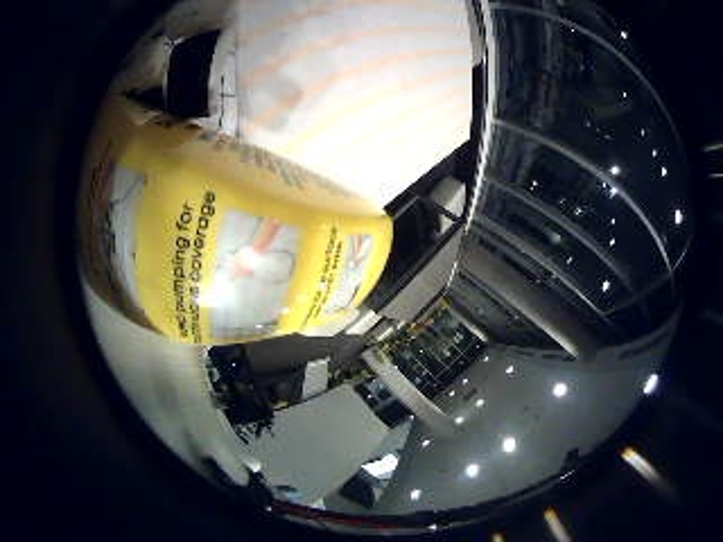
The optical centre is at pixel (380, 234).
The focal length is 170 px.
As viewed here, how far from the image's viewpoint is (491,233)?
2745 millimetres

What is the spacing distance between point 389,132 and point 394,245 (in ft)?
5.57

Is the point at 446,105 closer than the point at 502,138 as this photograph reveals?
Yes

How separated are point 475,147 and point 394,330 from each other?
397.4 cm

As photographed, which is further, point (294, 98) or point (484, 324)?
point (484, 324)

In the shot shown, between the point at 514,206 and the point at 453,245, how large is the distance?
194.0 cm

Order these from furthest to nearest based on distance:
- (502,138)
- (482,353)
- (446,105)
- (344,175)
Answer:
(482,353) → (502,138) → (446,105) → (344,175)

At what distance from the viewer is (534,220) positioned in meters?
2.21

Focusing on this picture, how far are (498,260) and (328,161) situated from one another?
320.2cm

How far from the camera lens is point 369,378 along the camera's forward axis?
11.485 ft

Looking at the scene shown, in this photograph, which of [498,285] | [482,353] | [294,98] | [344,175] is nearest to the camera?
[294,98]

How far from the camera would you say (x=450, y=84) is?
399 millimetres

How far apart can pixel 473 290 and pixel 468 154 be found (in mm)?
2885

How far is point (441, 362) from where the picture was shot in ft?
12.19

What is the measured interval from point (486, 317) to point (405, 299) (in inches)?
138.01

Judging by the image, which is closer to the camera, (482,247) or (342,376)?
(482,247)

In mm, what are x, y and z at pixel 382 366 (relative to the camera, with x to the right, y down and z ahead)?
(-67, 3552, 3423)

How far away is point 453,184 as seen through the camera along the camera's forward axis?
5.996 feet

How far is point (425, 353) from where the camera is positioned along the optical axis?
12.992 feet

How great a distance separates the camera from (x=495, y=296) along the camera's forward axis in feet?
9.25

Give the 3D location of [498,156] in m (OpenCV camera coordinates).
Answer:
(1.670, -0.990, 2.142)

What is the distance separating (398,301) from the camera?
118.6 cm

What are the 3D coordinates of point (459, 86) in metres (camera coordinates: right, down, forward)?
(0.240, -0.443, 0.428)
